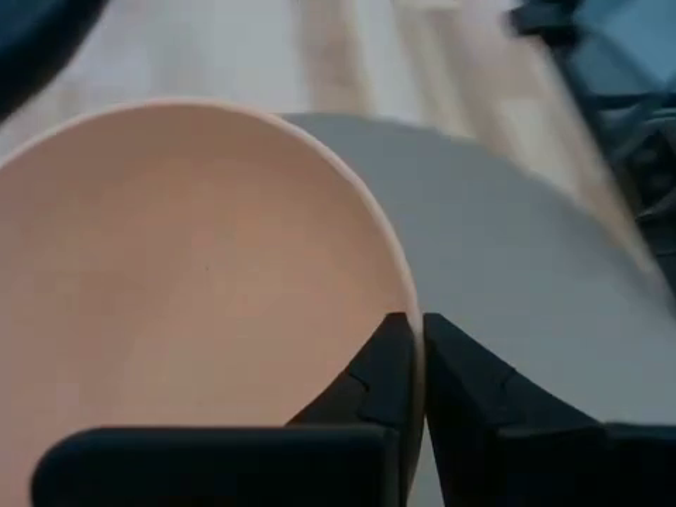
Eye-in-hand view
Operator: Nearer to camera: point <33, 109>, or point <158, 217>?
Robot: Point <158, 217>.
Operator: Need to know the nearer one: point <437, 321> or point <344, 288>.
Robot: Point <437, 321>.
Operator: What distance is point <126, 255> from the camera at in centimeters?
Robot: Roughly 14.6 centimetres.
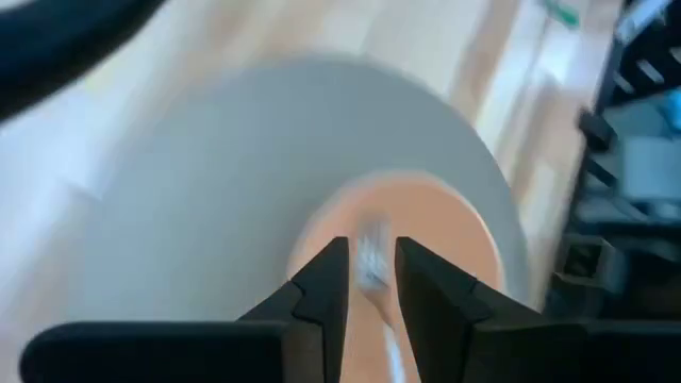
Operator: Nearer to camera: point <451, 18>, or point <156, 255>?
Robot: Point <156, 255>.
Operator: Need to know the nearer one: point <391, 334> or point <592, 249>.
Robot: Point <391, 334>.
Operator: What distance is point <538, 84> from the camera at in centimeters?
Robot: Roughly 38.6 centimetres.
